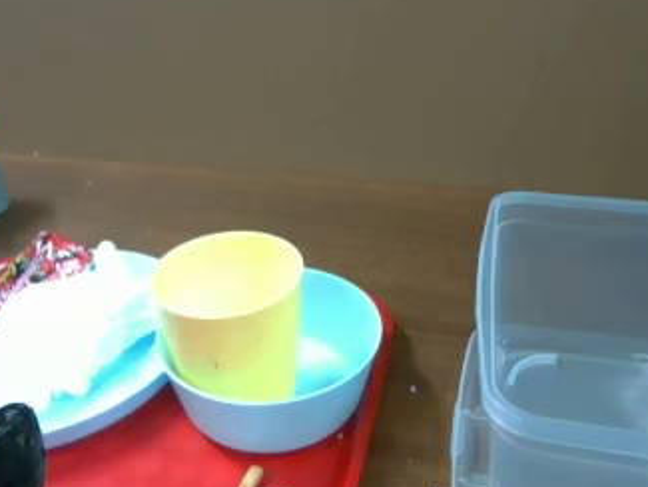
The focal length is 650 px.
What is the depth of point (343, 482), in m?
0.30
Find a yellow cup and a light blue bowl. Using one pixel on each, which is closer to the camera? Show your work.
Yellow cup: at (228, 278), depth ≈ 34.6 cm
Light blue bowl: at (264, 428), depth ≈ 31.0 cm
Depths: 31.0 < 34.6
Closer to the camera: light blue bowl
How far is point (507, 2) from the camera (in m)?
0.55
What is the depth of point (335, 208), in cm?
58.9
